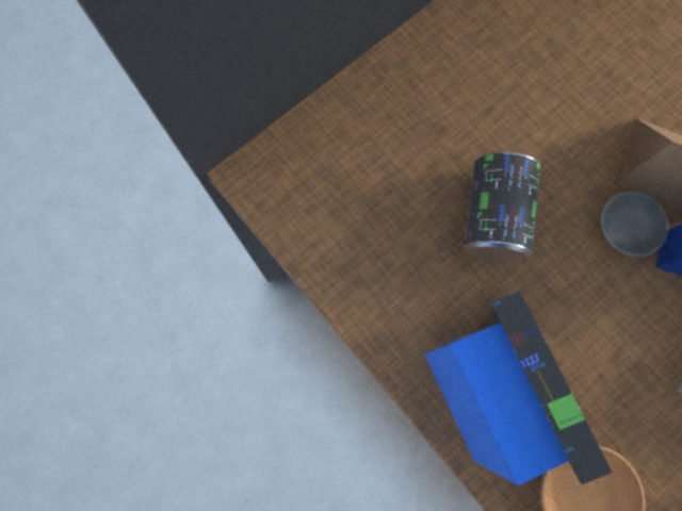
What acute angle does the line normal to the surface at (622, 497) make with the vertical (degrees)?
45
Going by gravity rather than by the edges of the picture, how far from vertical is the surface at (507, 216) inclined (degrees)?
87
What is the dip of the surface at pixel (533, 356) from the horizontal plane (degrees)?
15
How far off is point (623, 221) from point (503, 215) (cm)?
17.7
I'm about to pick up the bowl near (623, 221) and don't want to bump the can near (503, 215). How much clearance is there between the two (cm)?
8.1
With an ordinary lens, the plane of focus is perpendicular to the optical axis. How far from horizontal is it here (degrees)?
12
